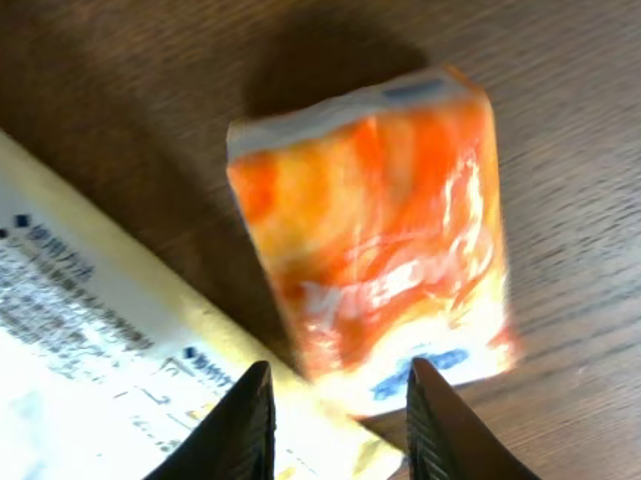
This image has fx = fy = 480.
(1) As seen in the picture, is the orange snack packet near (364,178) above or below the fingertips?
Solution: Above.
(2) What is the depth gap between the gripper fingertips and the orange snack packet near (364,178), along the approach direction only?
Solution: 11 millimetres.
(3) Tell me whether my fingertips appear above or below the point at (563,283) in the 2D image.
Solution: Below.
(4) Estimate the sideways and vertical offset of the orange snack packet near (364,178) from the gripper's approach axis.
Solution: Right by 4 millimetres and up by 40 millimetres.
